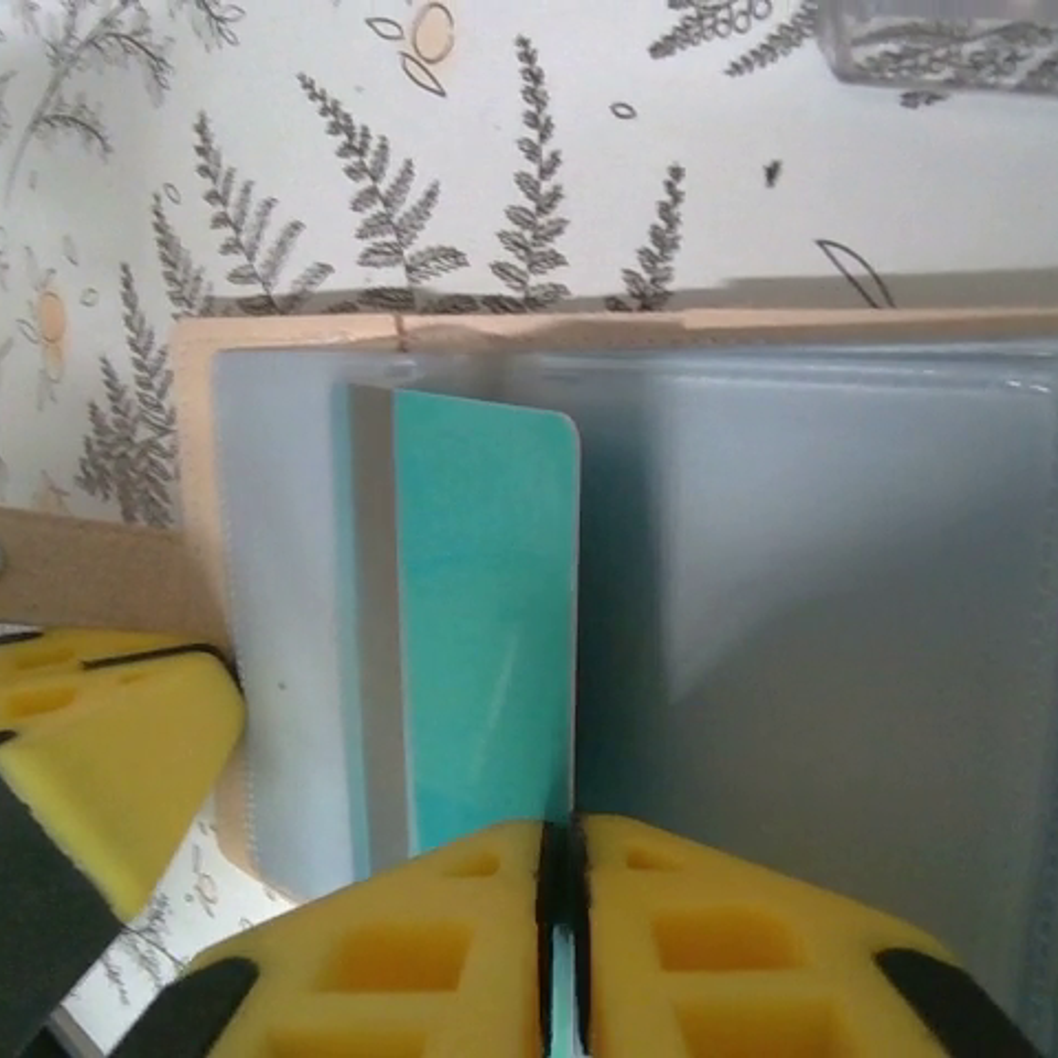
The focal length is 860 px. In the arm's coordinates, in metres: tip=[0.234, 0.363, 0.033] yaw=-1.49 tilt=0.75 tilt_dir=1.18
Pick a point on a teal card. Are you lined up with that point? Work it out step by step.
Teal card: at (481, 640)
Where the gripper would land if it went straight down: (635, 810)
Offset right in the picture ≈ -0.015 m
Offset up in the picture ≈ 0.021 m
Picture right, in the arm's axes = (cos(yaw), sin(yaw)) = (cos(-1.49), sin(-1.49)) = (0.081, -0.997)
Picture up, in the arm's axes = (-sin(yaw), cos(yaw)) = (0.997, 0.081)
Move = offset right * picture right + offset up * picture up = -0.015 * (0.081, -0.997) + 0.021 * (0.997, 0.081) = (0.020, 0.017) m
Target = tip + move = (0.234, 0.363) + (0.020, 0.017) = (0.254, 0.380) m
Length of the move = sqrt(0.020^2 + 0.017^2) = 0.026 m
Lined up (within 0.02 m)? 0.026 >= 0.02, so no
